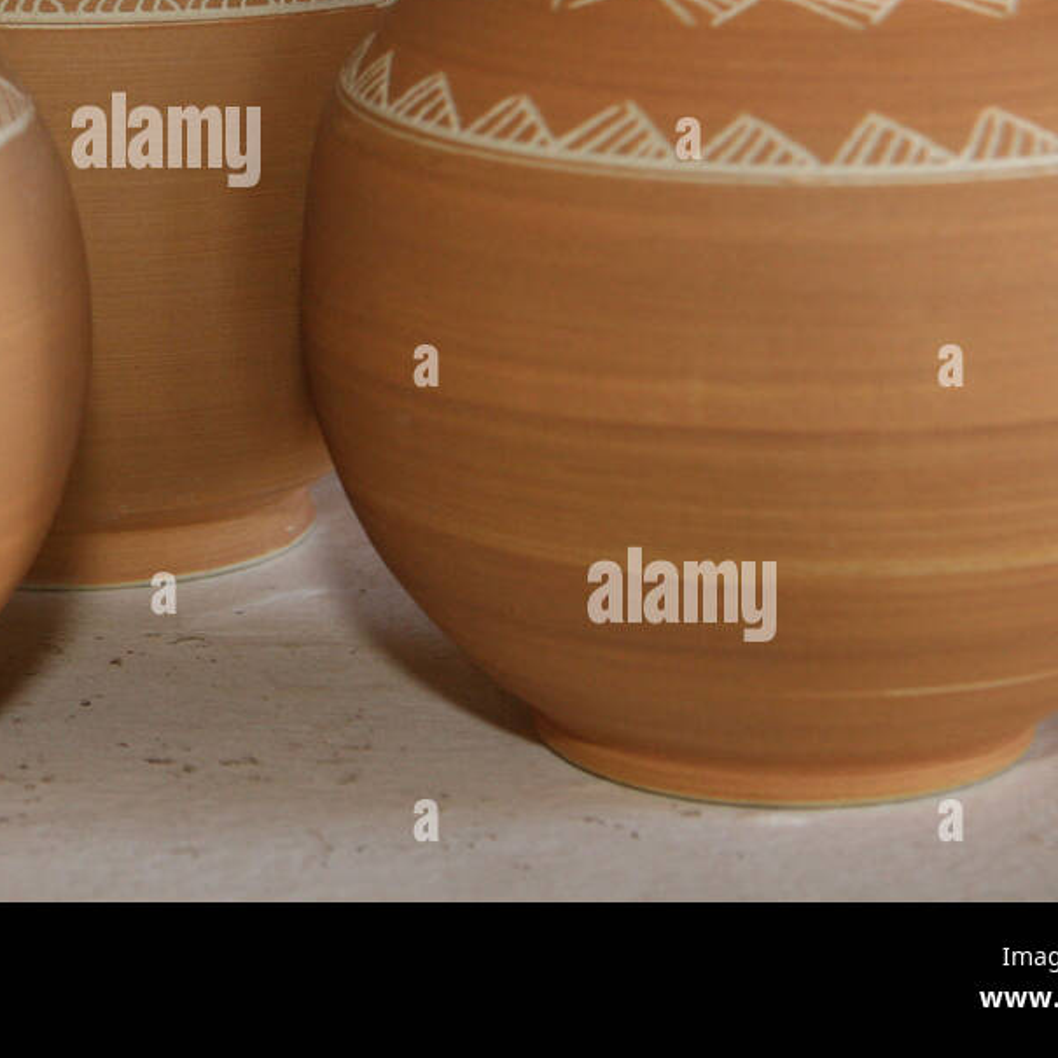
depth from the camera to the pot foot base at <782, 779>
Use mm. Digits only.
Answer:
950
